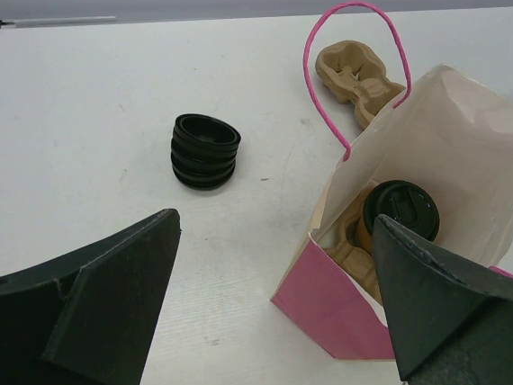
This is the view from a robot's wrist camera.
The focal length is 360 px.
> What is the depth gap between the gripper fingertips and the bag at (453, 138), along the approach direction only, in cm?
17.3 centimeters
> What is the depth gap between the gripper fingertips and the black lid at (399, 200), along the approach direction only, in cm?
15.9 centimeters
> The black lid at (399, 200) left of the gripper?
No
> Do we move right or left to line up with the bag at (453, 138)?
Right
